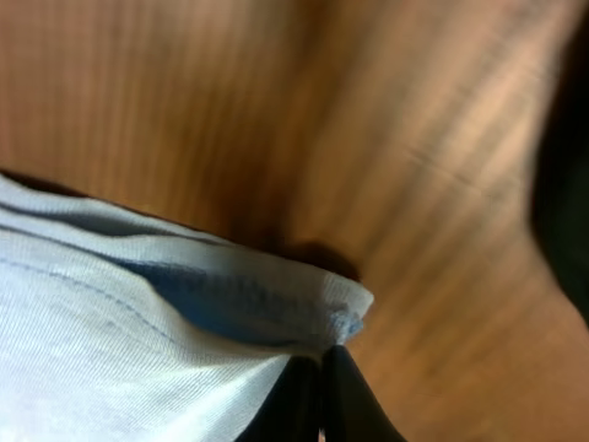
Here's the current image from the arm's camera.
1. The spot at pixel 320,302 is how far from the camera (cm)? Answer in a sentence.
The estimated depth of the spot at pixel 320,302 from the camera is 10.4 cm.
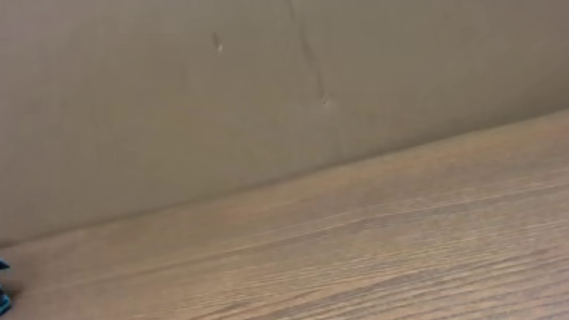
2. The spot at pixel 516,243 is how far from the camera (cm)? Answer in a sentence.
The estimated depth of the spot at pixel 516,243 from the camera is 38.2 cm.
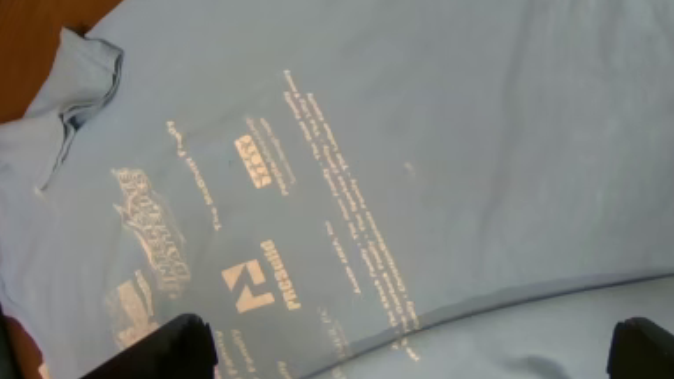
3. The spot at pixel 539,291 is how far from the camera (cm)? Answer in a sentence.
The estimated depth of the spot at pixel 539,291 from the camera is 34.0 cm.
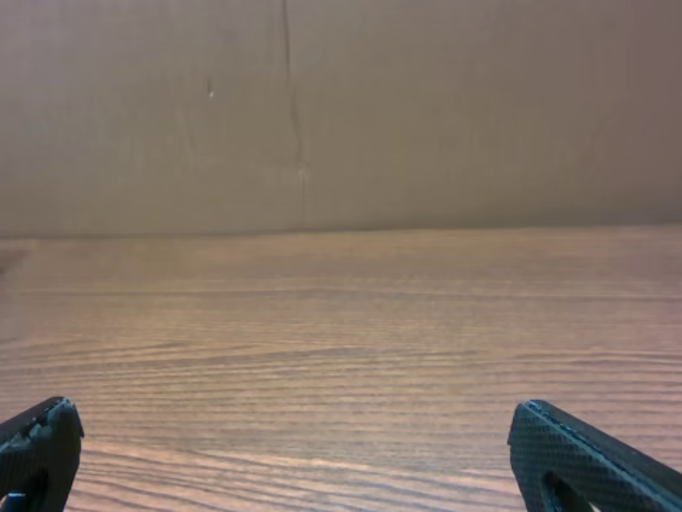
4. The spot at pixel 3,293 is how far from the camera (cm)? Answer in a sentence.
The estimated depth of the spot at pixel 3,293 from the camera is 53.1 cm.
